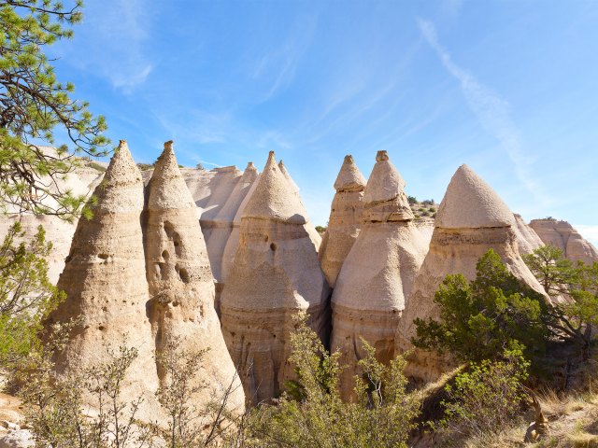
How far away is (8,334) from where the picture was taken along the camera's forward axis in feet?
15.0

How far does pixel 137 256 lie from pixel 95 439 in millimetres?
4420

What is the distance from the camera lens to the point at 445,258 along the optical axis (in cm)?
1134

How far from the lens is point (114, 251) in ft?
23.6

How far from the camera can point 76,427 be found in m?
3.94

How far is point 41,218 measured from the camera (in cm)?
1326

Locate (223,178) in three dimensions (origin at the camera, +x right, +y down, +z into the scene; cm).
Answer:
(-563, -339, 2686)

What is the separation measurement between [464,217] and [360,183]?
22.0 feet

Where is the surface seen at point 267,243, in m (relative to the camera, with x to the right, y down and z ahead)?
(-1.20, 0.74, 13.78)

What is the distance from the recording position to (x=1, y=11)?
12.6ft

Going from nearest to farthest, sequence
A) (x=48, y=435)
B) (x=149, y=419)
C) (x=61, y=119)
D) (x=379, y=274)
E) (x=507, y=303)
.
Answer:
1. (x=48, y=435)
2. (x=61, y=119)
3. (x=149, y=419)
4. (x=507, y=303)
5. (x=379, y=274)

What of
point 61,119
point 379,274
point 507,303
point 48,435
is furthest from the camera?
point 379,274

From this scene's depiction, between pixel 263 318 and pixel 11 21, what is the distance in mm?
10643

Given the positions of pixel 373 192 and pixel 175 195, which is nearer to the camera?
pixel 175 195

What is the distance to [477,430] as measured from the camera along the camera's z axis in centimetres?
573

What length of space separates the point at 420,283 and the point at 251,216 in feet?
21.6

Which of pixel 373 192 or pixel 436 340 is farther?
pixel 373 192

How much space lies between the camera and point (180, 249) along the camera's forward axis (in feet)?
28.1

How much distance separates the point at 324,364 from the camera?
5113 millimetres

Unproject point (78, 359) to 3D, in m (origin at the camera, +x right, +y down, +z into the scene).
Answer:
(-3.93, 2.43, 6.41)

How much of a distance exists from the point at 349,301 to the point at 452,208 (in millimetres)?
4776

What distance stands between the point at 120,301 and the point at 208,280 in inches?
91.2

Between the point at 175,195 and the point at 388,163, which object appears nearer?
the point at 175,195
